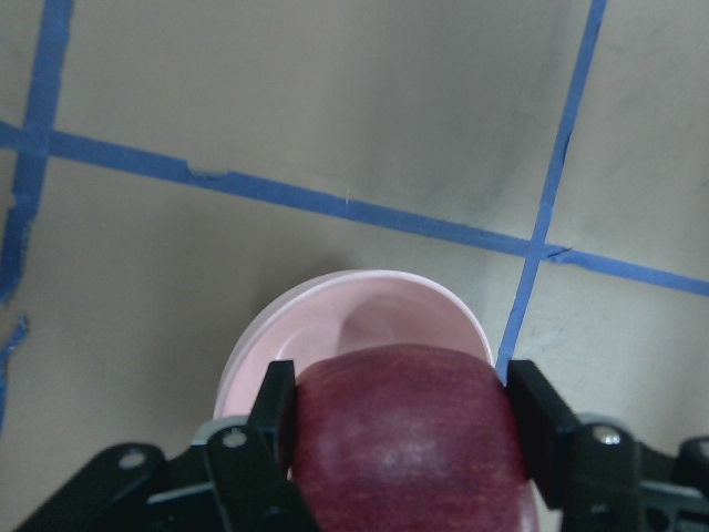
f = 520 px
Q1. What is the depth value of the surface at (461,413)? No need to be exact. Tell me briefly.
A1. Approximately 14 cm.

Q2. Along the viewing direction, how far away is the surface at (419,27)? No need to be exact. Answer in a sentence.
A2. The camera is 24 cm from the surface at (419,27).

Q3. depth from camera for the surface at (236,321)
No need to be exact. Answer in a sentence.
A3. It's 23 cm away.

